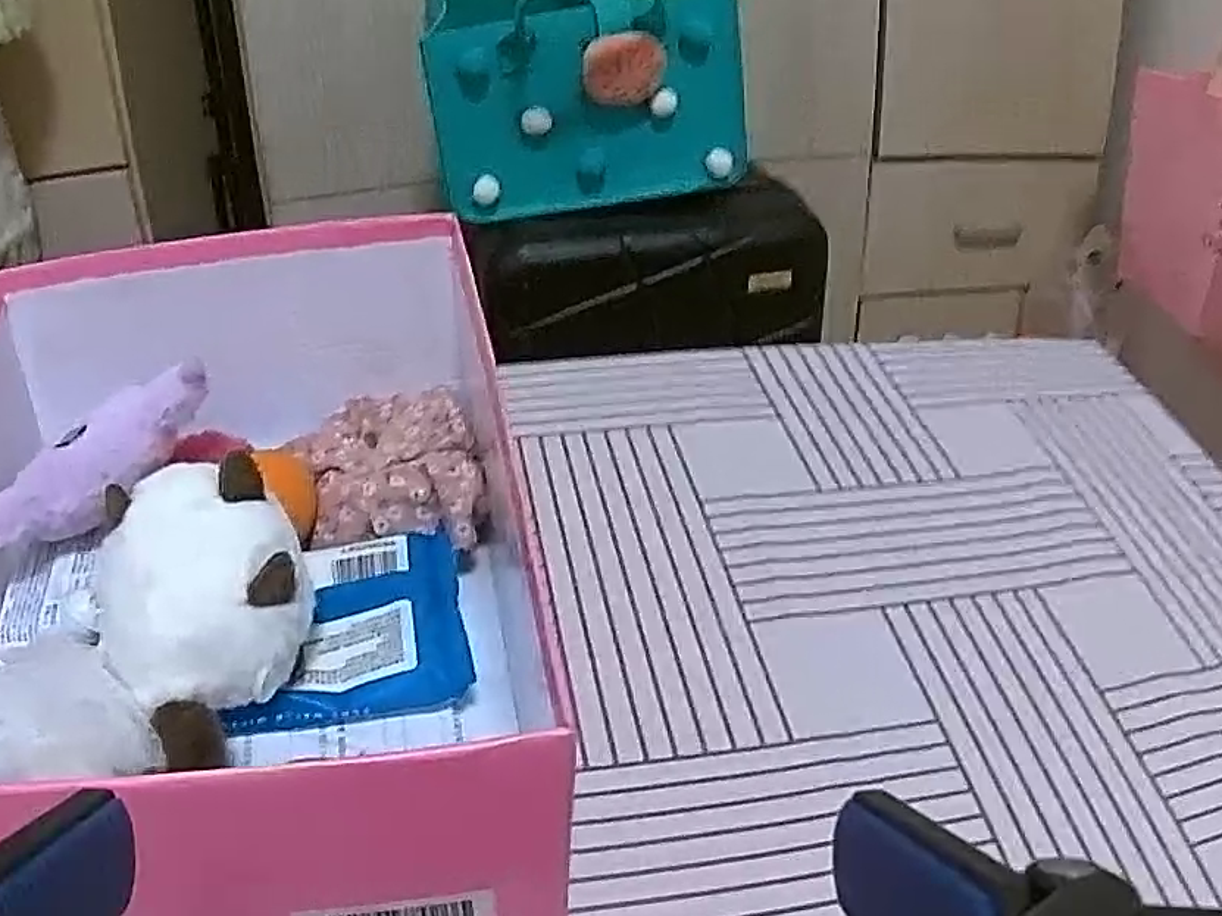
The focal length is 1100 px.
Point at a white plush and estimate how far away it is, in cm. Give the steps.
Position in the image: (178, 569)
Opposite edges: (195, 464), (210, 705)
Apparent size = √((210 - 195)² + (705 - 464)²) = 241 px
Actual size ≈ 7.7 cm
Depth = focal length · actual size / apparent size = 1100 · 7.7 / 241 = 35.1 cm
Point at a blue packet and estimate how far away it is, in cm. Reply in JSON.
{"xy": [390, 641], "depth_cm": 37.6}
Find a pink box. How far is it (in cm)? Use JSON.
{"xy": [293, 316], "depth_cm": 46.3}
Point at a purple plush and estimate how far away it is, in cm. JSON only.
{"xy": [130, 435], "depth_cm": 40.0}
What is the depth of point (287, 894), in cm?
25.0
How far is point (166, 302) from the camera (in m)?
0.45
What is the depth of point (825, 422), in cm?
51.0
